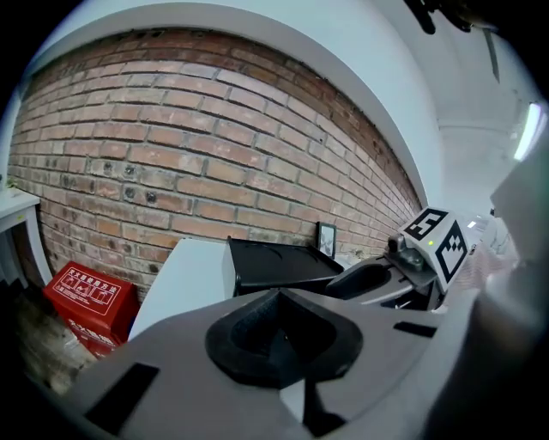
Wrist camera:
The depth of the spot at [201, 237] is 36.3 centimetres.
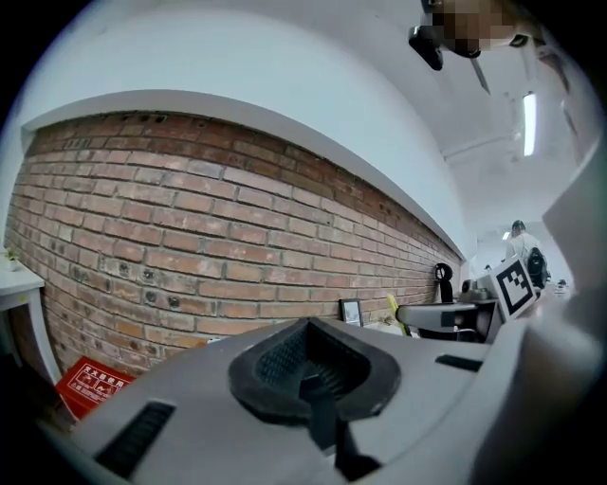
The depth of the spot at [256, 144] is 44.0 centimetres.
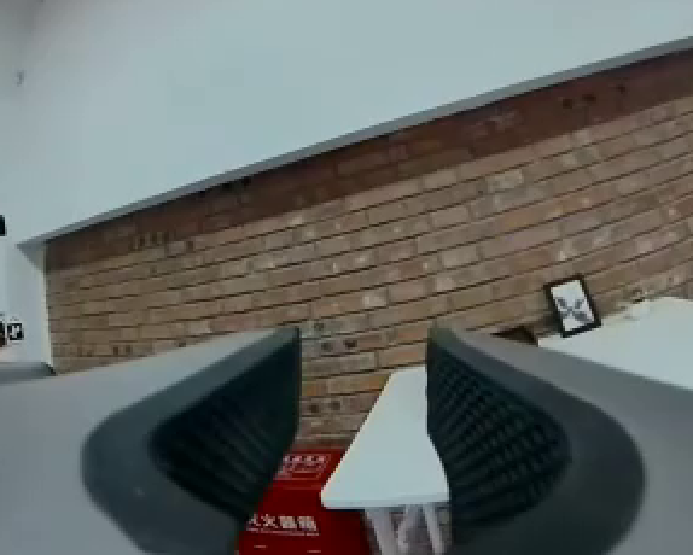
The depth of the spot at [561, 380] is 7.7 centimetres.
